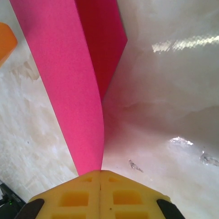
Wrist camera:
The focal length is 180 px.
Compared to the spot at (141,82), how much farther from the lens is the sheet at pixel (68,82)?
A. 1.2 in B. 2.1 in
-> A
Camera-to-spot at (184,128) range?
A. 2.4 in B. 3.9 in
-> B
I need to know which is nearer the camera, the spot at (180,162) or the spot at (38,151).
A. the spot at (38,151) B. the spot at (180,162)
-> B
